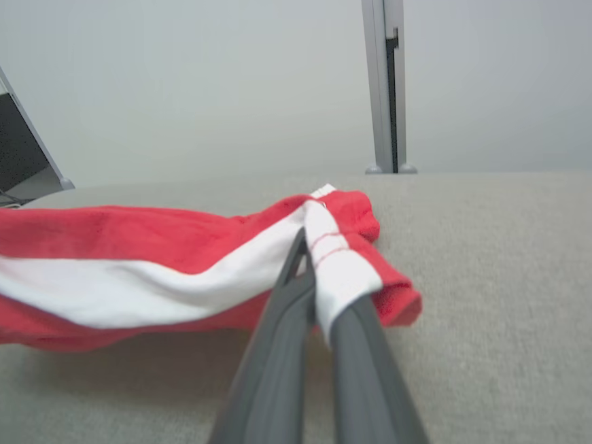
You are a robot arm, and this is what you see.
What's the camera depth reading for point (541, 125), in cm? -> 55
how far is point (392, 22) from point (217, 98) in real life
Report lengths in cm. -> 39
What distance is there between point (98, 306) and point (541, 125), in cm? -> 69
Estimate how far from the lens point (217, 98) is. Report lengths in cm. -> 73
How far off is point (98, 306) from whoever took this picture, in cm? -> 14
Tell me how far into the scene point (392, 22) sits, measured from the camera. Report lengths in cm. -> 55
